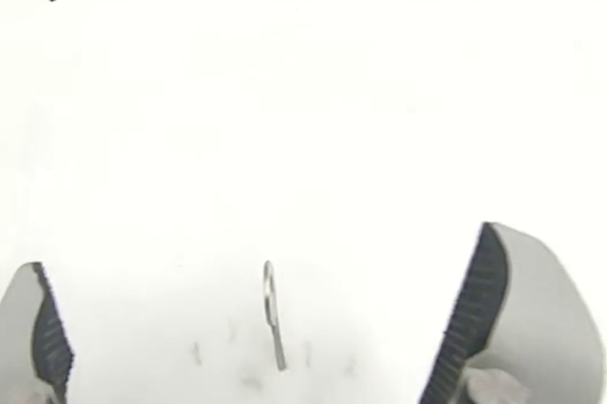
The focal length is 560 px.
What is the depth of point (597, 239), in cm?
19.6
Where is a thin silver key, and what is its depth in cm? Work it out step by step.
Location: (273, 325)
Opposite edges: (264, 262), (279, 369)
Size in the image = sqrt((279 - 264)^2 + (369 - 262)^2) = 108 px
True size: about 3.4 cm
Depth = focal length * true size / size in the image = 560 * 3.4 / 108 = 17.6 cm
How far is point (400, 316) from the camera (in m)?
0.179
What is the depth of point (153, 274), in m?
0.174
